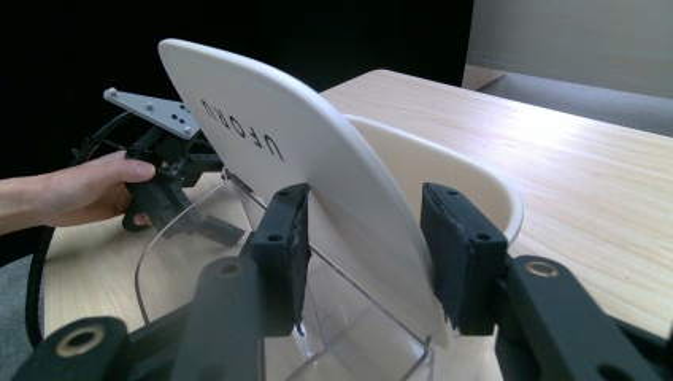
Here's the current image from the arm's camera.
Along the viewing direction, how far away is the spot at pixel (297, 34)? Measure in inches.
40.7
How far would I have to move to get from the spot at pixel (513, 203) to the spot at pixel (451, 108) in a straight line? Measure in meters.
0.418
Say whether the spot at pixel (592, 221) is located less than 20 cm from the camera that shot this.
nope
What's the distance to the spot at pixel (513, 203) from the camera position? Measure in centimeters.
13.9
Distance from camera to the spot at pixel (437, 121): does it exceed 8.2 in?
yep
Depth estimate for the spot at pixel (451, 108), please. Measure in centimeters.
52.3
